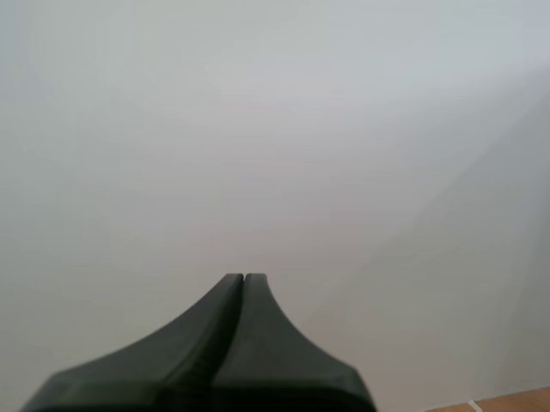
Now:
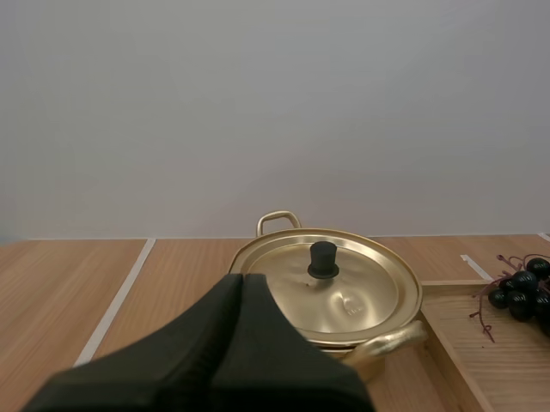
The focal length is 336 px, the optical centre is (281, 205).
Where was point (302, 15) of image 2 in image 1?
[254, 272]
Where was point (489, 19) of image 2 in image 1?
[389, 257]
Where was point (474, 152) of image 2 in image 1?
[403, 346]
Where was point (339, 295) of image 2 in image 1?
out of view
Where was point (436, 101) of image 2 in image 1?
[364, 314]
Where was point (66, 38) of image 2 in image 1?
[72, 309]
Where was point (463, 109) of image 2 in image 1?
[386, 316]
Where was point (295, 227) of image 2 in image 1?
out of view
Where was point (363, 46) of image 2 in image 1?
[302, 286]
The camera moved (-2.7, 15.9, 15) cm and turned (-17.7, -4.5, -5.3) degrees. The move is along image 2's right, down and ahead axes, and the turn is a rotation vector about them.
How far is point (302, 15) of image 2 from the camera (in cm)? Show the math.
Same point in image 1: (254, 272)
Lens distortion: small
Without the rotation = (254, 272) rotated by (17.7, 4.5, 5.3) degrees = (280, 166)
Disparity in y = 166 - 15 = 151 px
Pixels from centre = 166 - 205 = -39 px
Depth = (focal length * move down - pixels from centre * move ahead) / disparity = (336 * 15.9 - (-39) * 15) / 151 = (5342.4 - (-585)) / 151 = 5927.4 / 151 = 39.3 cm
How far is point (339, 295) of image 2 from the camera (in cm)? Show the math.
Same point in image 1: out of view, so can't triangulate
Depth by eye: about 26.7 cm
